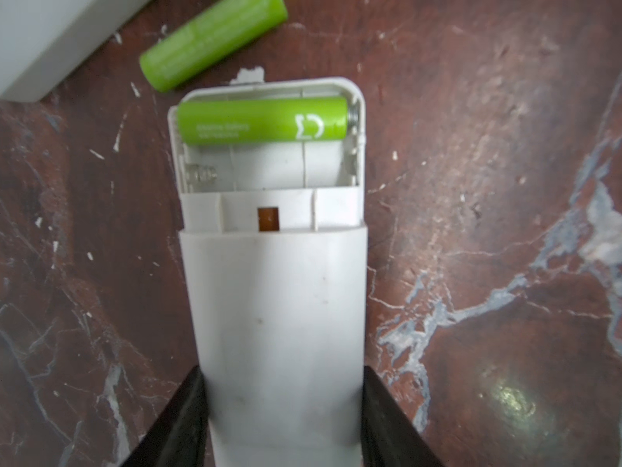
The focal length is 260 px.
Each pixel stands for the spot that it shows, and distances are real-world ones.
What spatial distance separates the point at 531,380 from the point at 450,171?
7.8cm

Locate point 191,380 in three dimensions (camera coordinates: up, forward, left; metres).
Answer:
(-0.043, 0.080, 0.038)

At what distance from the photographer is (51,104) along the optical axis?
0.280 feet

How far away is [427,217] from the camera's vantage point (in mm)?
86

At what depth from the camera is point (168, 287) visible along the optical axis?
0.346 ft

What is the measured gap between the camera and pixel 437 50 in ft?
0.236

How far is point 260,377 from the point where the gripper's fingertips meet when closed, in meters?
0.019

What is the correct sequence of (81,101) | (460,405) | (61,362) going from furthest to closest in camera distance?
(61,362) > (460,405) > (81,101)

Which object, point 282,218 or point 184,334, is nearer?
point 282,218

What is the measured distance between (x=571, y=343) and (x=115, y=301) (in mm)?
176

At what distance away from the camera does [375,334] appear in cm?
10.2

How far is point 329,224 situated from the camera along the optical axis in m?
0.071

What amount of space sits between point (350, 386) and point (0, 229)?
0.161m

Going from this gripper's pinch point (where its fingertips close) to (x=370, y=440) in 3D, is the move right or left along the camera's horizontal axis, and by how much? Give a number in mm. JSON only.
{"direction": "right", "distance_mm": 28}

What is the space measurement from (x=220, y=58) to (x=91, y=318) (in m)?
0.125

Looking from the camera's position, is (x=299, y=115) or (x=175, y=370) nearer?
(x=299, y=115)

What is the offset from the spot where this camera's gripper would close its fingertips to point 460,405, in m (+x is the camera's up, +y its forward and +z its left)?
(-0.012, 0.015, -0.067)

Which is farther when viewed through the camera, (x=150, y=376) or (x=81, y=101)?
(x=150, y=376)

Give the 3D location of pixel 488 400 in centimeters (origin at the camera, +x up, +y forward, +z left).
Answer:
(-5.9, 10.6, -6.7)

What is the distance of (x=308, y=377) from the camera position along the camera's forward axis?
0.257 ft

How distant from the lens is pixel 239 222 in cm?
7.0

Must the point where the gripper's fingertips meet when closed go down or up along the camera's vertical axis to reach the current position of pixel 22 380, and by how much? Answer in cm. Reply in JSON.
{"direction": "down", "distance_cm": 3.0}

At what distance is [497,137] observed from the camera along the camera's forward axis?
7.7 centimetres

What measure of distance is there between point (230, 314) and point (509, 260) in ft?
0.287

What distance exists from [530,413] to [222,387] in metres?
0.114

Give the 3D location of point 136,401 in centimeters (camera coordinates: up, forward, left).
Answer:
(-8.3, 13.2, 9.4)

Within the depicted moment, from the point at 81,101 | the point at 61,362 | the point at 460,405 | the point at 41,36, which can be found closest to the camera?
the point at 41,36
